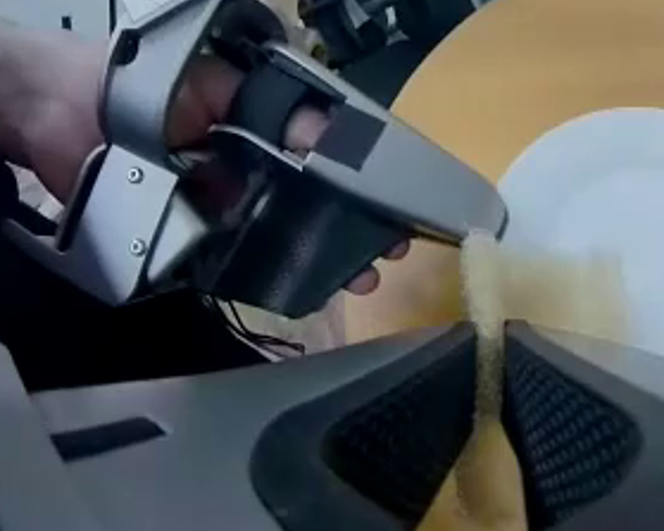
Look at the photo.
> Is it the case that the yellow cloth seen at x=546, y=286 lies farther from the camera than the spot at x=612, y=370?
yes
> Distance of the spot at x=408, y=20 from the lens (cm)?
It's 119.5 cm away.
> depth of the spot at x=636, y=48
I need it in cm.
Close to 19.1 cm.
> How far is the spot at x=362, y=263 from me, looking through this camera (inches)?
Looks like 5.9 in.
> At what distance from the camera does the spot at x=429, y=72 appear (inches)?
That's 14.3 in.
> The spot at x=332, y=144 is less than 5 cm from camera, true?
no
